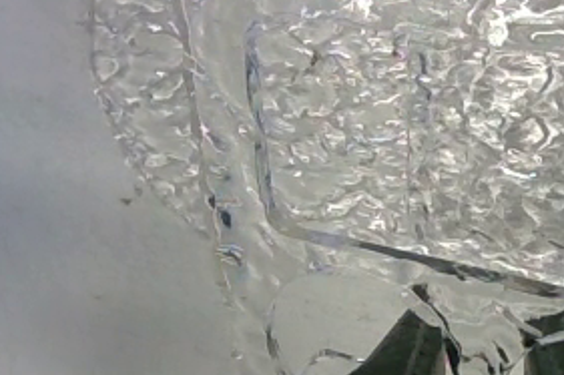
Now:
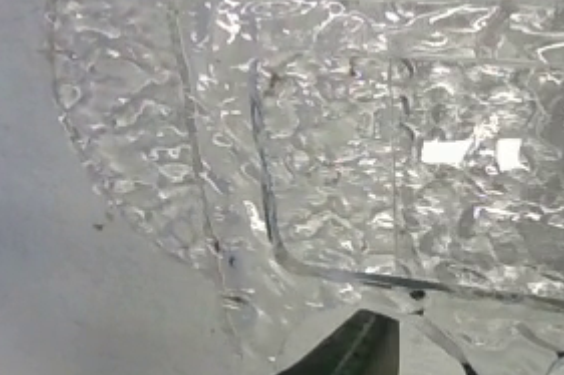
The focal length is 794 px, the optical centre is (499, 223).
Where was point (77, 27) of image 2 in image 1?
out of view
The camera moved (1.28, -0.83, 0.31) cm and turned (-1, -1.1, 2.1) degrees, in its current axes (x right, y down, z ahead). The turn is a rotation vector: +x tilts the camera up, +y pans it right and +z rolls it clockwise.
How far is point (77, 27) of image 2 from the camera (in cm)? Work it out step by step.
Same point in image 1: out of view, so can't triangulate
Estimated depth ~ 22.0 cm
